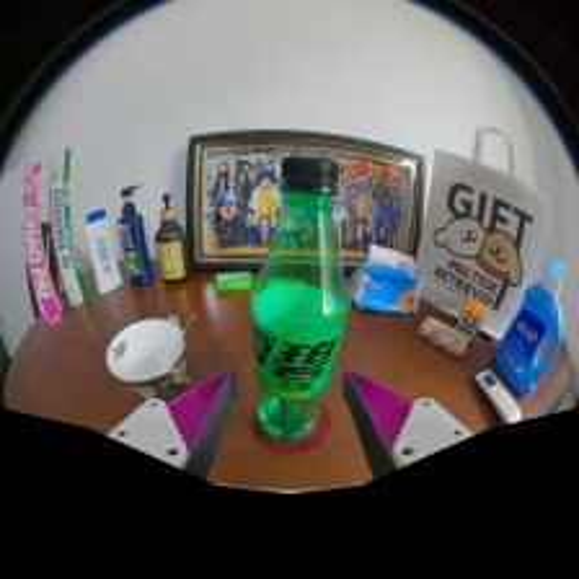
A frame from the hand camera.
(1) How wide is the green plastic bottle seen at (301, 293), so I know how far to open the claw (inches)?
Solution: I'd estimate 2.3 in.
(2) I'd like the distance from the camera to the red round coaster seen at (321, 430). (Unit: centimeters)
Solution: Approximately 21.4 cm.
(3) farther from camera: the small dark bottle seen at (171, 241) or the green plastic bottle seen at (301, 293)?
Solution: My answer is the small dark bottle.
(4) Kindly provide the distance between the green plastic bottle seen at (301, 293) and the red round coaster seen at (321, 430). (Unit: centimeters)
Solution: Best guess: 18.5 cm.
